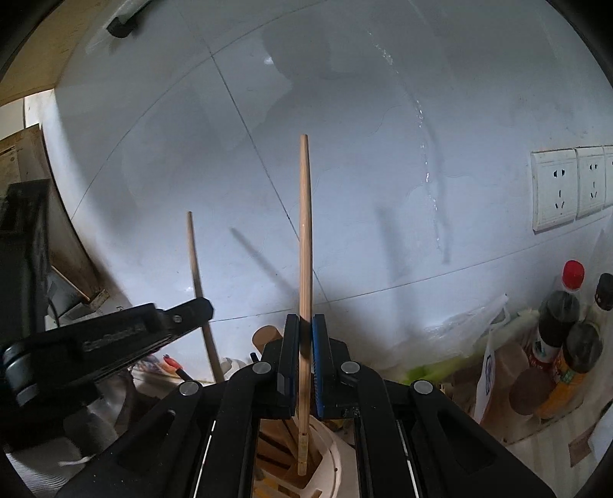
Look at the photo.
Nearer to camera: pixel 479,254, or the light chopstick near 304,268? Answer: Pixel 479,254 and the light chopstick near 304,268 differ in depth, and the closer of them is the light chopstick near 304,268.
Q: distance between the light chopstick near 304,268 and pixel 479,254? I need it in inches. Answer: The estimated distance from pixel 479,254 to the light chopstick near 304,268 is 8.0 in.
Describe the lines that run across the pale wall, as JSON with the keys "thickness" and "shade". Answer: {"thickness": "thin", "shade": "dark"}
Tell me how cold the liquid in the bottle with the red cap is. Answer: Can't tell from the photo.
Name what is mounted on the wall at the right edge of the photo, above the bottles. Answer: It is a row of white electrical wall sockets.
